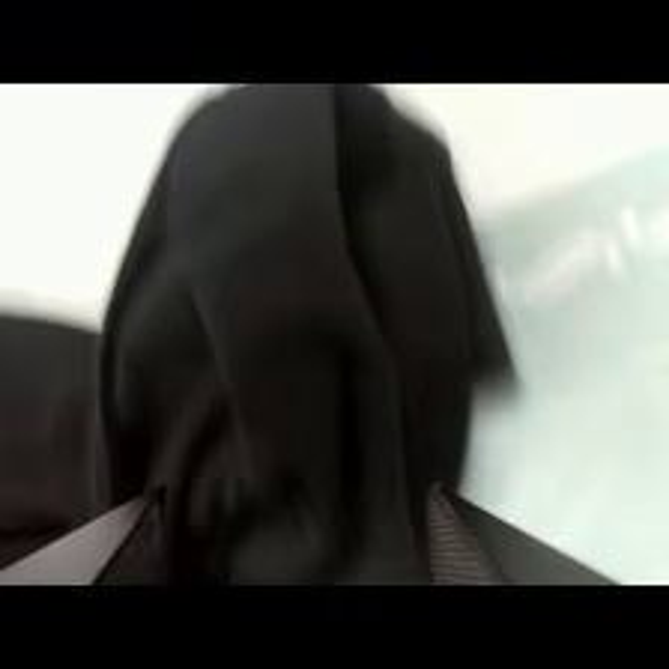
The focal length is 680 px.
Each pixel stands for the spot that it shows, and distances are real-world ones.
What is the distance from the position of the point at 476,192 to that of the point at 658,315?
0.189 ft

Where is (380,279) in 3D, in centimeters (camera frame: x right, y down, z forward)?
(2.5, -2.6, 19.0)

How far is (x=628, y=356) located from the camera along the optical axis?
18.1 cm

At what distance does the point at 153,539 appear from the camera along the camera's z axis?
18.1 cm

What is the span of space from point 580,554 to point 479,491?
3.4cm

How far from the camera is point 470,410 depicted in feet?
0.69

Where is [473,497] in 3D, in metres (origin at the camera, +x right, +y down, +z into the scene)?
(0.059, 0.040, 0.220)

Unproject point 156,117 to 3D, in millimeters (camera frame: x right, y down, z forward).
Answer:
(-50, -96, 258)

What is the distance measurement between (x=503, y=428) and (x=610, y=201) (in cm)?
7.1

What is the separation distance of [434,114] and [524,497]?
0.382 feet

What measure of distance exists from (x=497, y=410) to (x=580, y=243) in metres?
0.06

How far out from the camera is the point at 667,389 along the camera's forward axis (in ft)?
0.58

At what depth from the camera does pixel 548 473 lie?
0.667 ft

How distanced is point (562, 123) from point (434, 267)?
0.05 metres

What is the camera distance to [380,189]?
189mm

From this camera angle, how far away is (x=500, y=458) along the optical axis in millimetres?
211

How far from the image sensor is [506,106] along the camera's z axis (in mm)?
182

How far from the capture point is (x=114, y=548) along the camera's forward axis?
0.498 ft
